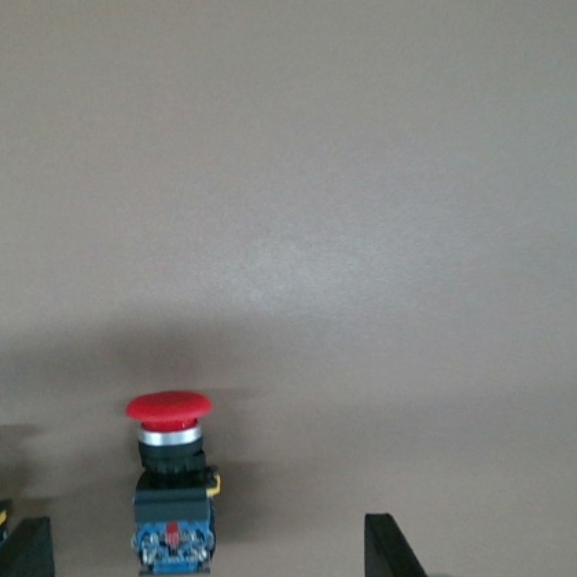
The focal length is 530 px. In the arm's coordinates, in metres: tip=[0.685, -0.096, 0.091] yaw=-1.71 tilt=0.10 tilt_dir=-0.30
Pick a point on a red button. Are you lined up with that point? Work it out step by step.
Red button: at (171, 485)
Spot straight below the gripper: (216, 448)
Error right in the picture: about -0.021 m
Error up in the picture: about -0.010 m
Picture right, in the arm's axes = (cos(yaw), sin(yaw)) = (cos(-1.71), sin(-1.71)) = (-0.139, -0.990)
Picture up, in the arm's axes = (-sin(yaw), cos(yaw)) = (0.990, -0.139)
Move = error right * picture right + error up * picture up = -0.021 * (-0.139, -0.990) + (-0.010) * (0.990, -0.139) = (-0.007, 0.022) m
Target = tip + move = (0.685, -0.096) + (-0.007, 0.022) = (0.678, -0.074) m
Length of the move = sqrt((-0.007)^2 + 0.022^2) = 0.023 m
Lined up (within 0.02 m)? 0.023 >= 0.02, so no
